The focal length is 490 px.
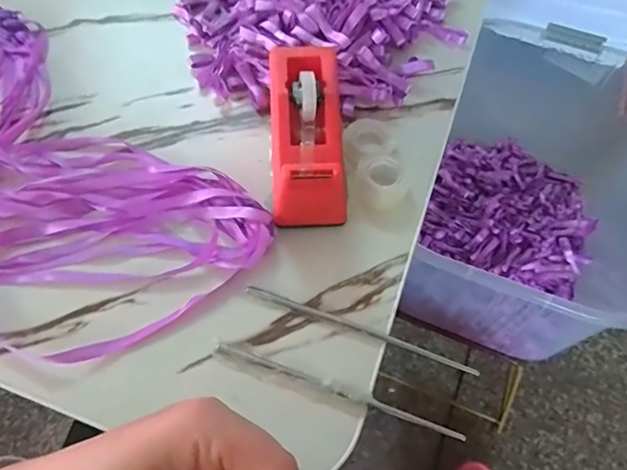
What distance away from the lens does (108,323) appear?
1.206ft

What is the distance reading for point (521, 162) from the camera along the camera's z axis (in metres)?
0.940

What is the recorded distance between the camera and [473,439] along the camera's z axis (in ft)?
3.390

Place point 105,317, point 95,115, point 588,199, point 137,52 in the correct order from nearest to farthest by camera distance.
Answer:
1. point 105,317
2. point 95,115
3. point 137,52
4. point 588,199

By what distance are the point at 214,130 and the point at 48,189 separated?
0.510 feet

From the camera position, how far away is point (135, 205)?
0.412m

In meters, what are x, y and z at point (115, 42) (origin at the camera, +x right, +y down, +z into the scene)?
(-0.218, -0.212, 0.534)

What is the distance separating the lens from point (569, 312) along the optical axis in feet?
1.766

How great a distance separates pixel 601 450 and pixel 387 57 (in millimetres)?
985

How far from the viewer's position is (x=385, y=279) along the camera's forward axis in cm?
39.5

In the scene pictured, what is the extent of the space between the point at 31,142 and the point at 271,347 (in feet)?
0.990

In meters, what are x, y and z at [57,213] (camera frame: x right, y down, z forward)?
(-0.215, -0.018, 0.407)

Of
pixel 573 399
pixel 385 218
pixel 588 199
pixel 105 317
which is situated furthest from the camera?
pixel 573 399

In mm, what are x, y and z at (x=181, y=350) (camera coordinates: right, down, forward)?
(-97, 85, 357)

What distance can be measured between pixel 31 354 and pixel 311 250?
0.733 ft

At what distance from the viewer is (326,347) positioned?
36.3 centimetres

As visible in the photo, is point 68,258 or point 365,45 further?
point 365,45

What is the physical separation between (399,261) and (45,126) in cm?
35.4

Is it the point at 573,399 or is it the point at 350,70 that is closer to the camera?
the point at 350,70

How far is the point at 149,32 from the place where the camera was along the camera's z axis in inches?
21.31

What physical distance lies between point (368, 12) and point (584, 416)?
99.7cm

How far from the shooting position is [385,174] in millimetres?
427

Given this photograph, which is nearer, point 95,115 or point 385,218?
point 385,218
